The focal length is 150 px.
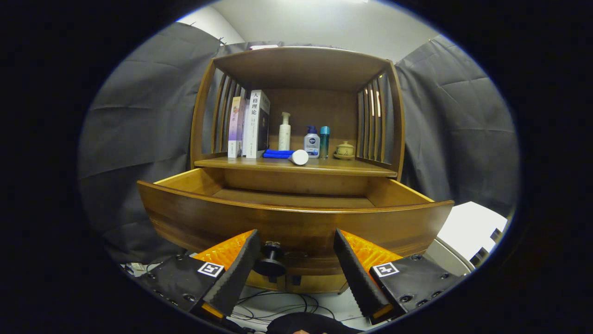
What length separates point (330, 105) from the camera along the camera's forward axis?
0.621m

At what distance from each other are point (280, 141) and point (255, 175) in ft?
0.601

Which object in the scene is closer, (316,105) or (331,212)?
(331,212)

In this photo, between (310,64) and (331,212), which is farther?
(310,64)

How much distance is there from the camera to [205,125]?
2.503ft

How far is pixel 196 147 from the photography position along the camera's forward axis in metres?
0.337

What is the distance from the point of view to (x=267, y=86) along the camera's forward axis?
57.1 centimetres

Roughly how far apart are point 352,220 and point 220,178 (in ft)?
1.402

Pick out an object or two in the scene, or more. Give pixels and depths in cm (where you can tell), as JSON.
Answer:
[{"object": "cabinet", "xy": [296, 111], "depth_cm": 63.2}, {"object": "countertop", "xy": [291, 167], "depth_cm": 32.8}, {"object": "drawer", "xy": [296, 222], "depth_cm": 14.1}, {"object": "blue cloth", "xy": [278, 152], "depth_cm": 50.8}, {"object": "dark round knob", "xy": [269, 264]}, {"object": "pump bottle", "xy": [284, 131], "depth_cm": 54.8}]

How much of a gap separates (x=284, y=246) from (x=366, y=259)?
9.2cm

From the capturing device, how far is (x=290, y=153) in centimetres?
51.1

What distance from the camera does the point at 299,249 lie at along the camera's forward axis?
147mm

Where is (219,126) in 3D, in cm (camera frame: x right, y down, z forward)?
(-28.6, -19.0, 46.2)

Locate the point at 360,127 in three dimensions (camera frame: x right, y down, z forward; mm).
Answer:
(263, -227, 600)

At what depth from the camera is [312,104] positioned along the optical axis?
24.53 inches

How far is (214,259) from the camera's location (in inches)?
3.09

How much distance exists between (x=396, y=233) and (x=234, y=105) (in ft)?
1.830

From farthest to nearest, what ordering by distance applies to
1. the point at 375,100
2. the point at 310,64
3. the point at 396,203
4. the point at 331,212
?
the point at 375,100
the point at 310,64
the point at 396,203
the point at 331,212
